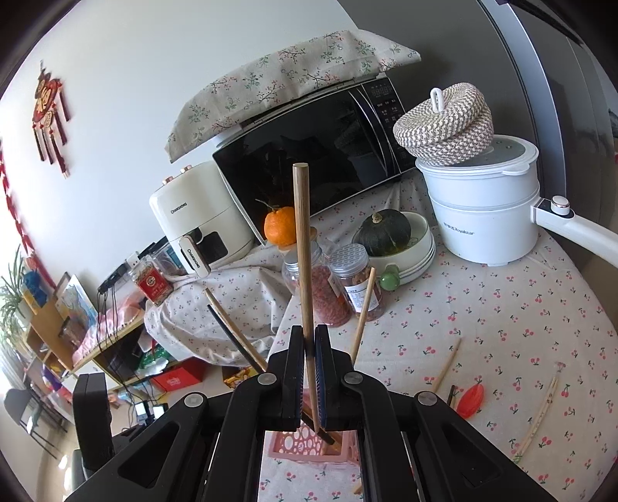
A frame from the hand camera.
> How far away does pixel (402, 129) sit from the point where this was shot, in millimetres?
285
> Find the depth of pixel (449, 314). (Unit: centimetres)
31.1
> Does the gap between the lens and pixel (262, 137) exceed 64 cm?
Nope.
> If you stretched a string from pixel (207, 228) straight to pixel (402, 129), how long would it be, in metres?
0.504
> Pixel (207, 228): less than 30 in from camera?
Yep.
